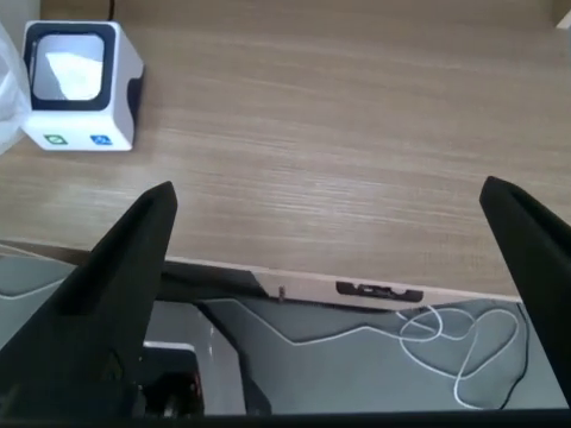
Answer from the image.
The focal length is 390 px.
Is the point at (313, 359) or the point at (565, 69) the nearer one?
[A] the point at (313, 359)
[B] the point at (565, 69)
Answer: [B] the point at (565, 69)
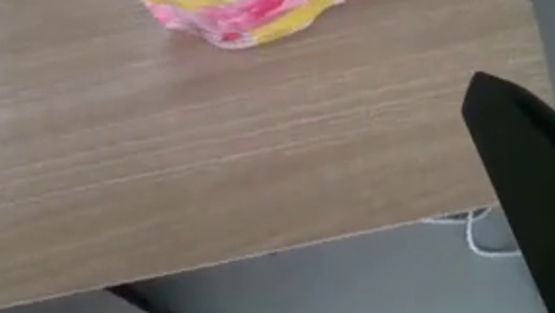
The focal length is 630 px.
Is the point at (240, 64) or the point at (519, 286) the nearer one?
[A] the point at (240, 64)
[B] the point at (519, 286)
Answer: [A] the point at (240, 64)
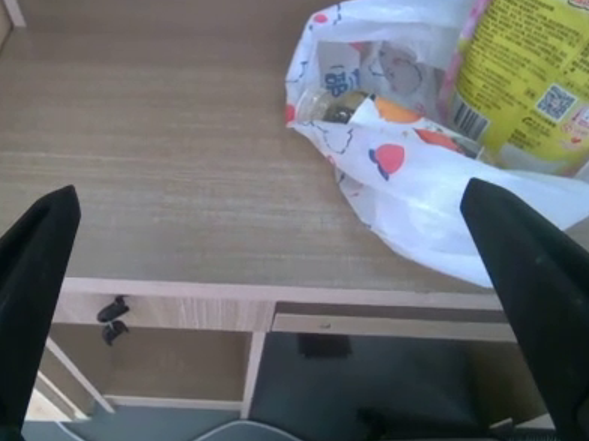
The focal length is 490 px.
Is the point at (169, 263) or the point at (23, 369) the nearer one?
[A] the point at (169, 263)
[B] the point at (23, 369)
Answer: [B] the point at (23, 369)
